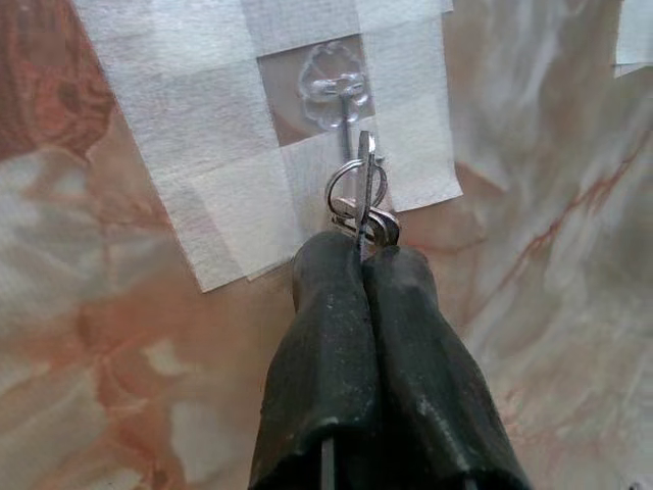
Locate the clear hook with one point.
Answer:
(333, 82)

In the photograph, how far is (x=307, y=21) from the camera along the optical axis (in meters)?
0.11

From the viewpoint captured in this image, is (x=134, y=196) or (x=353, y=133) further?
(x=353, y=133)

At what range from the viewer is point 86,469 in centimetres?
11.5

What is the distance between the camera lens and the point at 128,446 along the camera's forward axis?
0.394 ft

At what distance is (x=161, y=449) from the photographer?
0.13 metres

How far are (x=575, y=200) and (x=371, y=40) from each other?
0.522ft

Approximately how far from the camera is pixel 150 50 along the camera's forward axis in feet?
0.30

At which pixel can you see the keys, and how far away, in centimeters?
(360,199), 11.6 centimeters

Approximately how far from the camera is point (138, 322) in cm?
11.0

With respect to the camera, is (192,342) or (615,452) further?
(615,452)

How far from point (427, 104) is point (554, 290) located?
158 mm

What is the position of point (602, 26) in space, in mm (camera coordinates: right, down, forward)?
(119, -97, 181)

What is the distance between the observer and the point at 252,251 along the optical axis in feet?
0.40

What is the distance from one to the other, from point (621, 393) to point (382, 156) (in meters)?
0.41

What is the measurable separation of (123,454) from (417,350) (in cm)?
10.4

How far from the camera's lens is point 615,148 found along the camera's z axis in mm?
226

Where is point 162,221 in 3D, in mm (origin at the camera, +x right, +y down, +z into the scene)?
(-43, -6, 105)

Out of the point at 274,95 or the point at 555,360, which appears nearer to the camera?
the point at 274,95
